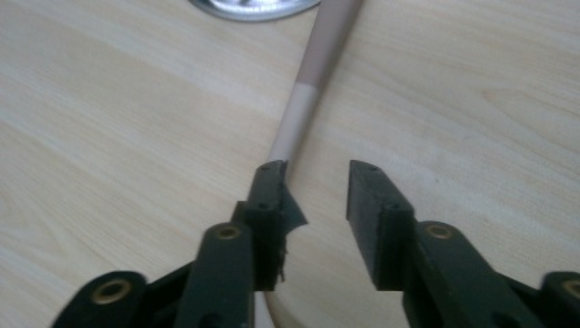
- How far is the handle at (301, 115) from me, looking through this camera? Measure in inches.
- The camera is 7.0 inches from the handle at (301, 115).
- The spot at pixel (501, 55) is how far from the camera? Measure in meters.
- It's 0.170 meters away.
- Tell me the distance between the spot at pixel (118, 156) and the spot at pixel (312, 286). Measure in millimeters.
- Roughly 145 millimeters.
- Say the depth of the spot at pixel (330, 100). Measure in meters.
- The spot at pixel (330, 100) sits about 0.179 meters away.
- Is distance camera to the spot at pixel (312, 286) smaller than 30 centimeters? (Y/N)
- Y.
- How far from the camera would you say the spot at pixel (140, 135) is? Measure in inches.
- About 7.5 inches.
